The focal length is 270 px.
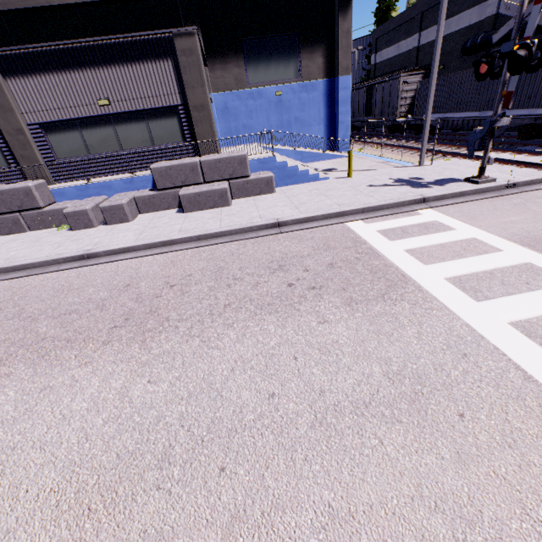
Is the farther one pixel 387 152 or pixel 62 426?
pixel 387 152

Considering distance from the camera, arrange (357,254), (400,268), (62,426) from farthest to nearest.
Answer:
(357,254) → (400,268) → (62,426)

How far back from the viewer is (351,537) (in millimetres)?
2299

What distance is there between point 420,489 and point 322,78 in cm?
2358

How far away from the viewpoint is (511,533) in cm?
221

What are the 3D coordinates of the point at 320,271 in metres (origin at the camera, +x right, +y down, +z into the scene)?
(1.13, 0.01, 6.20)

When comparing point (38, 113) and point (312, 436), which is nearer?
point (312, 436)

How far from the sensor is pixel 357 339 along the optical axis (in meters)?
4.25

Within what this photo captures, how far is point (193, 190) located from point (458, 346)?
9793 millimetres

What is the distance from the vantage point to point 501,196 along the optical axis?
9.02 m

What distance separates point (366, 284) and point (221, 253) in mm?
4087

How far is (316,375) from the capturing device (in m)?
3.76

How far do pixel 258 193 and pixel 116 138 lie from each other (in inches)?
285

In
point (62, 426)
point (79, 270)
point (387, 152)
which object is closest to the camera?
point (62, 426)

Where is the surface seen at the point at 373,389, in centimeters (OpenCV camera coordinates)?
(131, 151, 347)

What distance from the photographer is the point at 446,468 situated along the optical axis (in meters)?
2.64

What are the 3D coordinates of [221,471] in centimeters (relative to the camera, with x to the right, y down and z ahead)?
(-52, 211, 286)

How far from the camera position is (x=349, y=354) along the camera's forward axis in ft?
13.1

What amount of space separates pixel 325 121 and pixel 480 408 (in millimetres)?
22327

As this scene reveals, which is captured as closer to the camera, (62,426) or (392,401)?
(392,401)

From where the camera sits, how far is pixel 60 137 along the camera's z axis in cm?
1231

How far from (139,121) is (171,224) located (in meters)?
6.34

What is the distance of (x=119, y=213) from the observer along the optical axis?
1057cm
